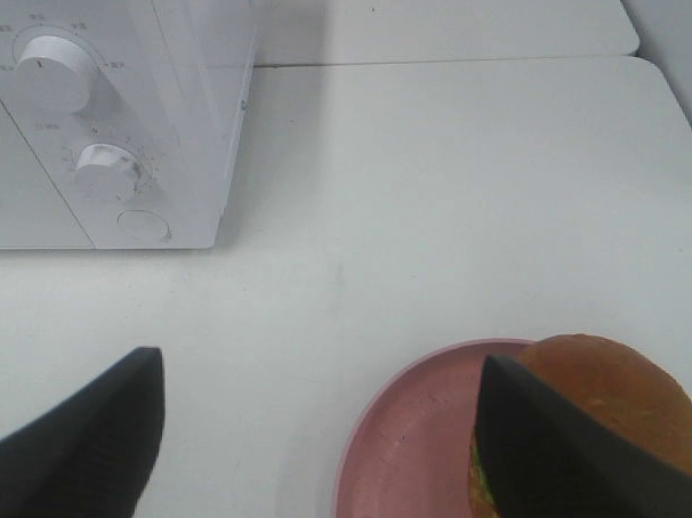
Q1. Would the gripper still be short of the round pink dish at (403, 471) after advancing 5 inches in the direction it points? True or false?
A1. true

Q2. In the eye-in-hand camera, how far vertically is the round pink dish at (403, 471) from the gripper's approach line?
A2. down 6.8 inches

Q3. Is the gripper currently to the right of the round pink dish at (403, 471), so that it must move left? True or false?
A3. false

